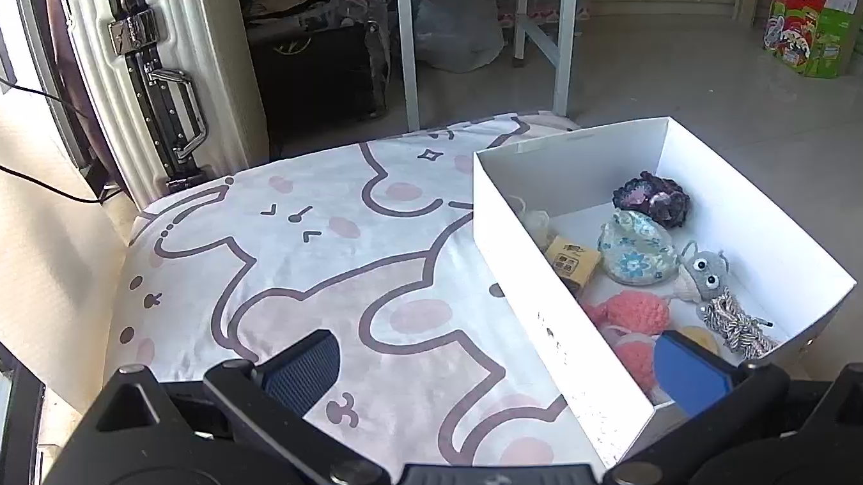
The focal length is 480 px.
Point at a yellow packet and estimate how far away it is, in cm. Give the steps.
Position in the image: (571, 259)
Edge pixels: (547, 247), (592, 273)
Size in pixels = √((592 − 547)² + (273 − 247)²) = 52 px
Actual size ≈ 5.5 cm
Depth = focal length × actual size ÷ size in pixels = 480 × 5.5 ÷ 52 = 50.8 cm
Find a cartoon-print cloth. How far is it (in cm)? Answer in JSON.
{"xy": [344, 256], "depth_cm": 52.7}
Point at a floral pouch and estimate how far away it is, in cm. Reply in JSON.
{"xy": [637, 247], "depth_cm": 50.6}
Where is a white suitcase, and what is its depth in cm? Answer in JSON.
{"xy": [158, 57], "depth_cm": 50.9}
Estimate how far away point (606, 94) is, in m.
1.238
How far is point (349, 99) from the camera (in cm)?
104.2
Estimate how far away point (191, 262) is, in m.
0.515
